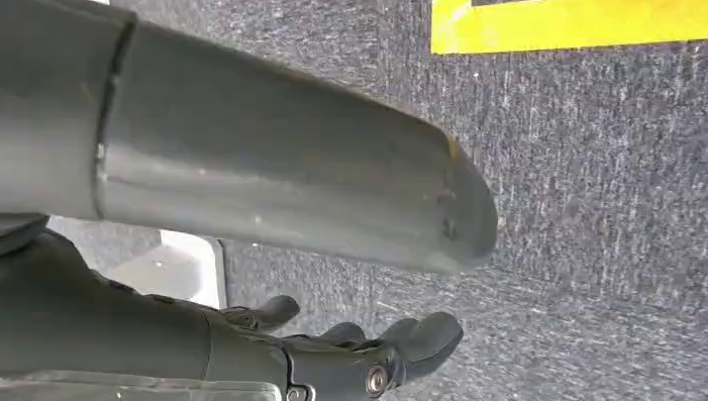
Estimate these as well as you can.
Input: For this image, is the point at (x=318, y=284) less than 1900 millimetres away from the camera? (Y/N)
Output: Y
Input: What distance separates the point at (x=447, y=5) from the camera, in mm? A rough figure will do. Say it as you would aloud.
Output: six hundred thirty-six millimetres
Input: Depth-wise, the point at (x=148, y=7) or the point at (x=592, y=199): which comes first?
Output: the point at (x=592, y=199)
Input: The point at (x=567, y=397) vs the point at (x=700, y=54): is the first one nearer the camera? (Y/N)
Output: N
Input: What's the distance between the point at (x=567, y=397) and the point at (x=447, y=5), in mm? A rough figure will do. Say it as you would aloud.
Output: six hundred three millimetres
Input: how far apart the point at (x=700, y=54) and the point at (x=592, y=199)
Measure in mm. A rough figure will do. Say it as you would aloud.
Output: one hundred ninety millimetres
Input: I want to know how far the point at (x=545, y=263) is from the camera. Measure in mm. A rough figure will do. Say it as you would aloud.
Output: six hundred twenty-three millimetres
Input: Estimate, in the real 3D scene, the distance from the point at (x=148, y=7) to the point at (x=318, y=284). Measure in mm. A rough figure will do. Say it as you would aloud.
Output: eight hundred forty-nine millimetres
